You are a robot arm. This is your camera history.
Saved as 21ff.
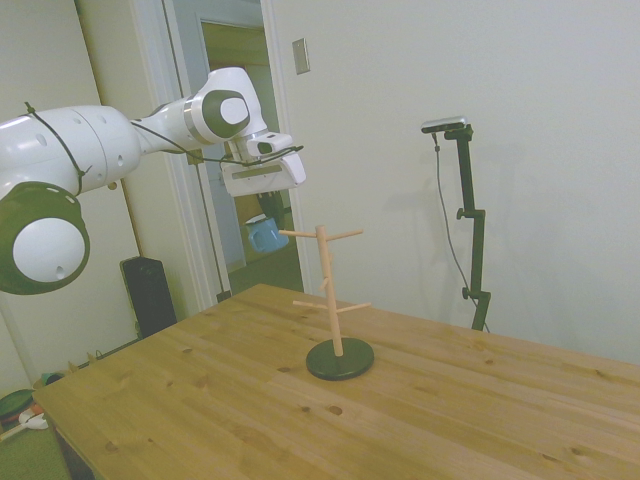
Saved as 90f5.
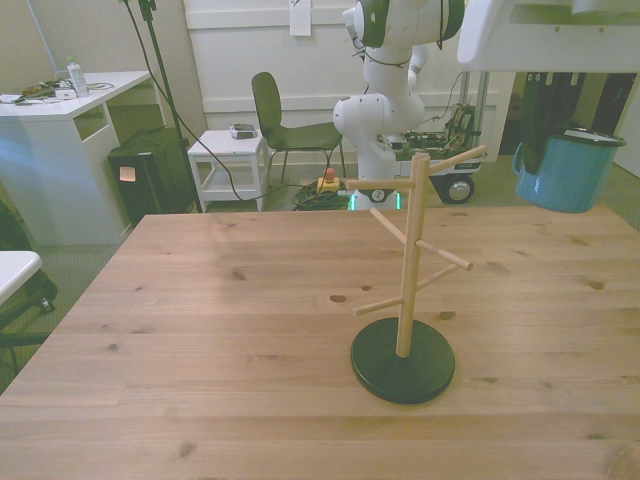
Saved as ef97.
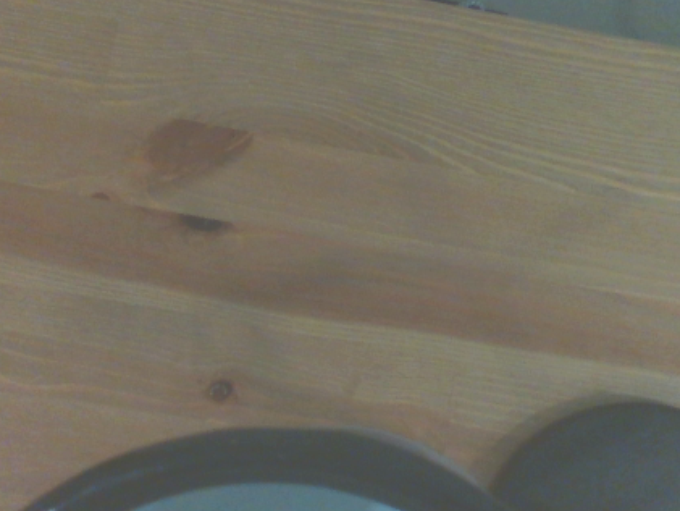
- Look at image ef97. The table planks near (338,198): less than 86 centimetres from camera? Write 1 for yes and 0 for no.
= 1
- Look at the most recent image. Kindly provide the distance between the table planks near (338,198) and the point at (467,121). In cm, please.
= 7.6
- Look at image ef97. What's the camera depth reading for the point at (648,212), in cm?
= 47.8
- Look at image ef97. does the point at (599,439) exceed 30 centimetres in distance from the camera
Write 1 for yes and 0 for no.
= 1
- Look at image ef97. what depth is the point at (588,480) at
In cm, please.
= 43.9
